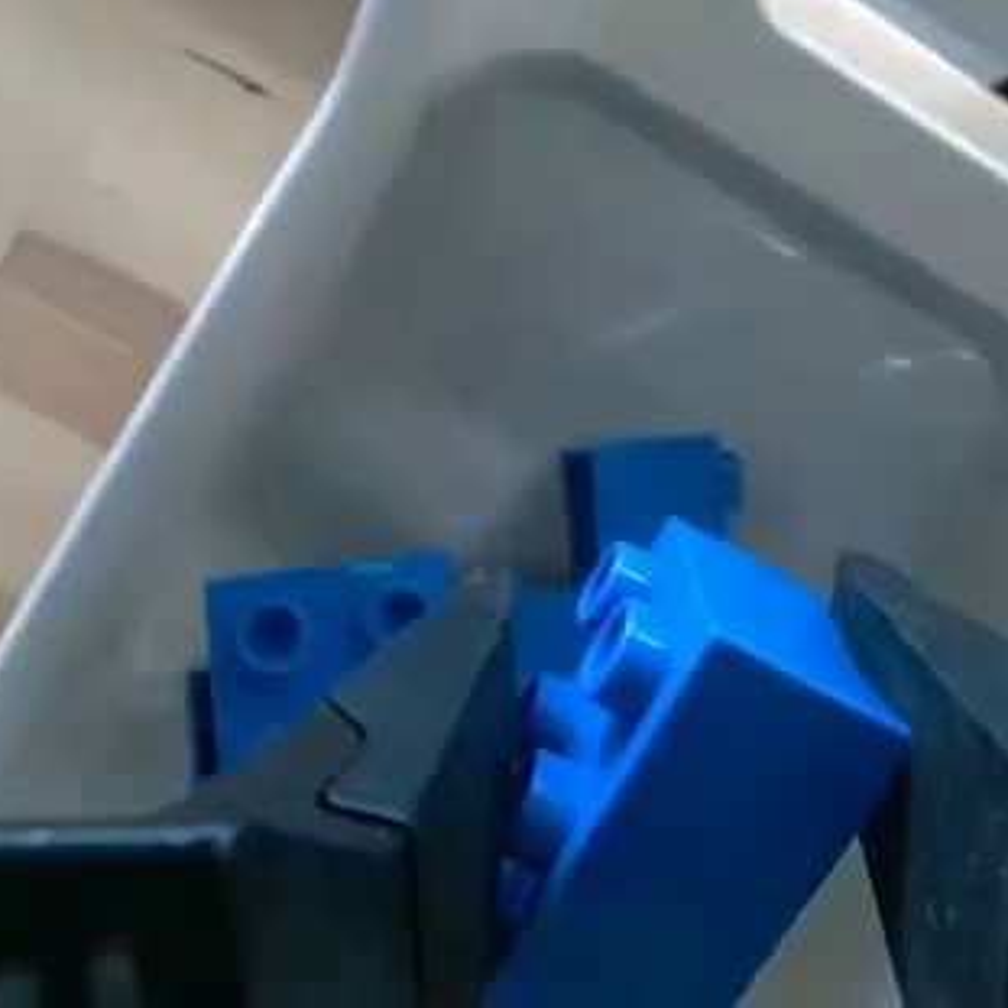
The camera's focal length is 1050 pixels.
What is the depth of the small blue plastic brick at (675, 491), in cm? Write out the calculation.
Physical size: about 2.7 cm
Endpoints: (568, 515), (739, 478)
Size in the image = sqrt((739 - 568)^2 + (515 - 478)^2) = 175 px
Depth = focal length * physical size / size in the image = 1050 * 2.7 / 175 = 16.2 cm
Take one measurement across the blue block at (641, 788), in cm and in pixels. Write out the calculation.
Physical size: about 2.7 cm
Endpoints: (529, 731), (820, 881)
Size in the image = sqrt((820 - 529)^2 + (881 - 731)^2) = 327 px
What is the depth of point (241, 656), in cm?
12.9
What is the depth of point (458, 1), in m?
0.14
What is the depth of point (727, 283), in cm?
19.2
